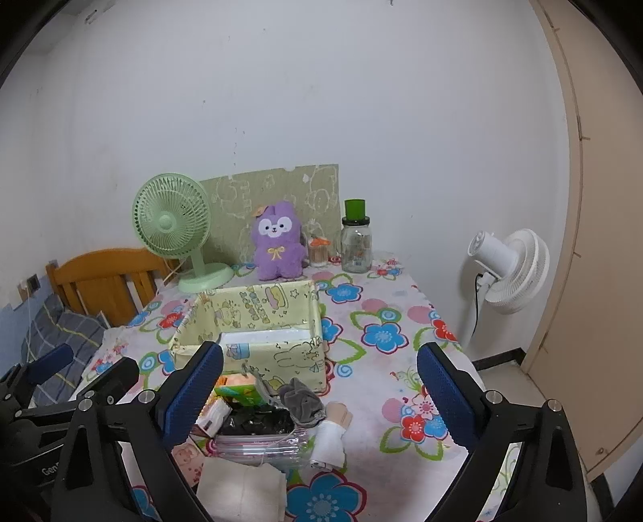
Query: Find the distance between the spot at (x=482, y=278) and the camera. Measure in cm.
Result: 65.3
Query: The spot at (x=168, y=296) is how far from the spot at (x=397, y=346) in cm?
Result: 59.4
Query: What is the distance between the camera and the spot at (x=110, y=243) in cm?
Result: 71.2
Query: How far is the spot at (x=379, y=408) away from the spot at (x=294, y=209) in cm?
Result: 56.9
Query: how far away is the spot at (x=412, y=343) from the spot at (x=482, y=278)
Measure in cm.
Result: 45.8
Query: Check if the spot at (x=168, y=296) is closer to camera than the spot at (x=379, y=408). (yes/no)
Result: no
